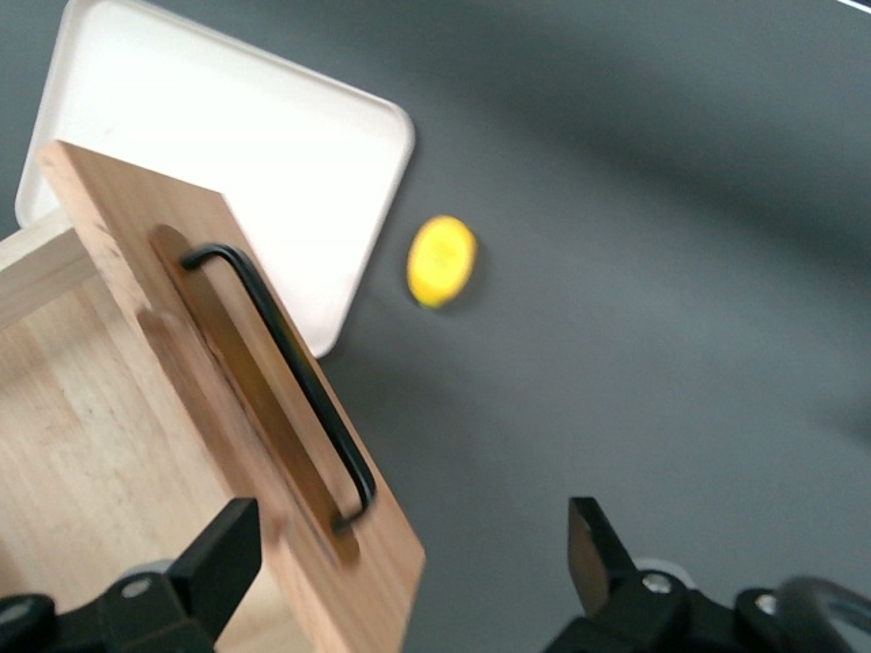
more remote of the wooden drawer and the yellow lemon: yellow lemon
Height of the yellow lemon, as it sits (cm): 4.2
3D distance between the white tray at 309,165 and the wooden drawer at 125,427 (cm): 31.3
